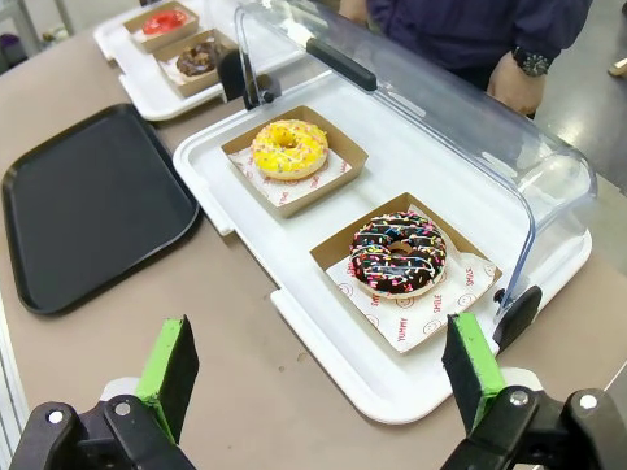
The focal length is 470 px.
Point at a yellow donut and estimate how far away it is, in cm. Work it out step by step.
Pixel: (290, 148)
Edges: (252, 149), (327, 149)
Size in the image = 327 - 252 = 75 px
Actual size ≈ 9.1 cm
Depth = focal length · actual size / size in the image = 470 · 9.1 / 75 = 57.0 cm
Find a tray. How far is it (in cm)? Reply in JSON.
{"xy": [96, 200], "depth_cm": 56.8}
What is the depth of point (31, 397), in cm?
37.2
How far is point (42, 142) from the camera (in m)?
0.671
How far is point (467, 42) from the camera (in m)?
0.774
